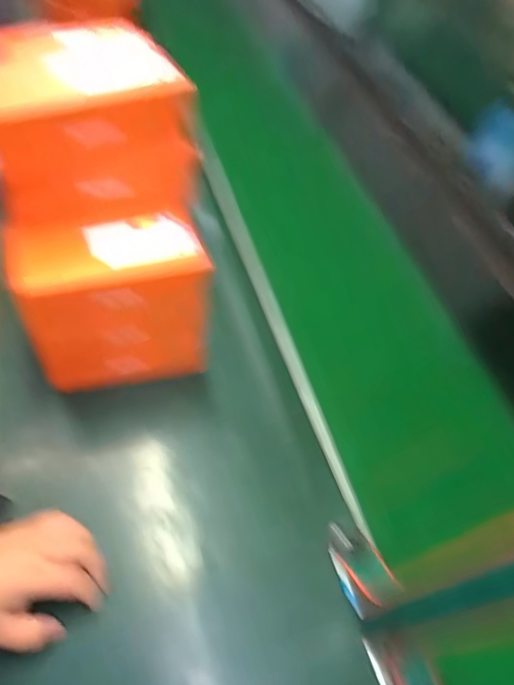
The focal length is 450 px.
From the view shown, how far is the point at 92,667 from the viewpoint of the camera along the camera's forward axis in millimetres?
359

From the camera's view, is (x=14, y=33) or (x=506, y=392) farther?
(x=506, y=392)

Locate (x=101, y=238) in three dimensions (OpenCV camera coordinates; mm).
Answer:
(-170, -106, 491)

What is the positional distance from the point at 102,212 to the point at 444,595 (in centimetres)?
46.2

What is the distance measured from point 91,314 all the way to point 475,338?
1.995 ft

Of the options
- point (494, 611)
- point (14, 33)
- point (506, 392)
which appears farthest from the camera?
point (506, 392)

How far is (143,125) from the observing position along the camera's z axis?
447mm

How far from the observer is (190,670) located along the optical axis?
1.257ft

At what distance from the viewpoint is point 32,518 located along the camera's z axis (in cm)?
40.3

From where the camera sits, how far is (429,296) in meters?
0.776

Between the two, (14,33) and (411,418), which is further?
(411,418)

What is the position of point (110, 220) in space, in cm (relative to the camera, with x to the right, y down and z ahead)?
(-16.0, -12.4, 49.6)

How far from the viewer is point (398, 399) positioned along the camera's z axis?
2.657 feet

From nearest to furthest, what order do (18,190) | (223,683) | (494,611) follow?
(494,611) → (223,683) → (18,190)

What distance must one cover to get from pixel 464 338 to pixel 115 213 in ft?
1.890

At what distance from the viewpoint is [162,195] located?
513 millimetres

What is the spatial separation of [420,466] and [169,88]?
679 mm

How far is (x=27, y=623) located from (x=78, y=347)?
28.5cm

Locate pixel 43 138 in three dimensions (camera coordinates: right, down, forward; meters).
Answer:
(-0.188, -0.171, 0.407)

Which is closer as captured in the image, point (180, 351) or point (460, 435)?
point (180, 351)

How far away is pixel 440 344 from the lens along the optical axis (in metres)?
0.786

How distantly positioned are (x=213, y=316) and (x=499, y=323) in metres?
0.451

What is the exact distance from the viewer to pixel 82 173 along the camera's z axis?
450mm
